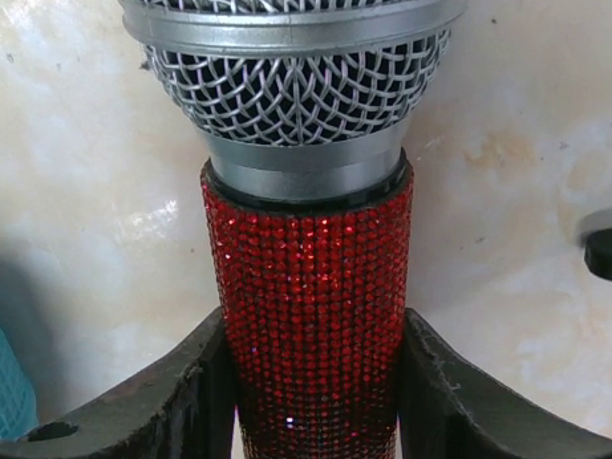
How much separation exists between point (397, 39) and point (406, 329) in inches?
2.68

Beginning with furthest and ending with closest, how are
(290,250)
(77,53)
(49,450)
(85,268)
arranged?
1. (85,268)
2. (77,53)
3. (290,250)
4. (49,450)

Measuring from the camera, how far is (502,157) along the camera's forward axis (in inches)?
5.22

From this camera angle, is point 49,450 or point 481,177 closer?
point 49,450

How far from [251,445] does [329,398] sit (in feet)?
0.091

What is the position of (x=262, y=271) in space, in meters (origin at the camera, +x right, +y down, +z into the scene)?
(-0.007, 0.007, 0.098)

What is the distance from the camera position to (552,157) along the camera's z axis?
0.133 m

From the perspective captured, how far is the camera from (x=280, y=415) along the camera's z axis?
0.116 m

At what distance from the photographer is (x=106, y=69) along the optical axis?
4.71 inches

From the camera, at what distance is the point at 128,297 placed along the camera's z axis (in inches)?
5.82

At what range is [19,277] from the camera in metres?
0.143

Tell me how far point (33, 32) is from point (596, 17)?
11.5 cm

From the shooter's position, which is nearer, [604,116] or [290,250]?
[290,250]

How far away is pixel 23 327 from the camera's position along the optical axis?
150 mm

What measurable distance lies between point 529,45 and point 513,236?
48mm

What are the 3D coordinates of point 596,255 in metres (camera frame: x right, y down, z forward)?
(0.072, 0.006, 0.137)

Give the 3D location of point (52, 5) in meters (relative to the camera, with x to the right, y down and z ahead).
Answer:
(-0.049, -0.043, 0.113)

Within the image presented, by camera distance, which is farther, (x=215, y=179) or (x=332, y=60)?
(x=215, y=179)

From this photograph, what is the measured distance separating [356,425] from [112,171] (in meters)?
0.077

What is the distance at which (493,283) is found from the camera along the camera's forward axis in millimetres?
151

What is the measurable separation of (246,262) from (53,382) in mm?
93

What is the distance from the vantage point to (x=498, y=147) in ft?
0.432

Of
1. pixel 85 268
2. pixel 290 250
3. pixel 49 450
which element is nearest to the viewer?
pixel 49 450
